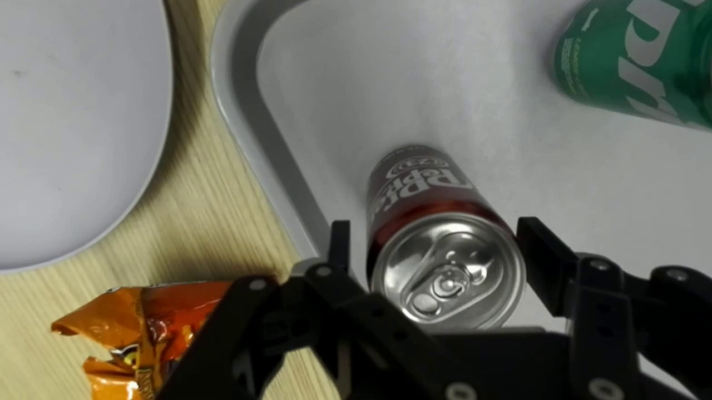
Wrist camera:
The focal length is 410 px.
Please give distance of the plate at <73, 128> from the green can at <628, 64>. Roughly 27.6 centimeters.
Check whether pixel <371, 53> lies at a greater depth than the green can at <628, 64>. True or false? true
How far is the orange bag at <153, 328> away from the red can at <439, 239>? It's about 16.4 centimeters.
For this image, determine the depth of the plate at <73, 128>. About 23.1 centimeters from the camera.
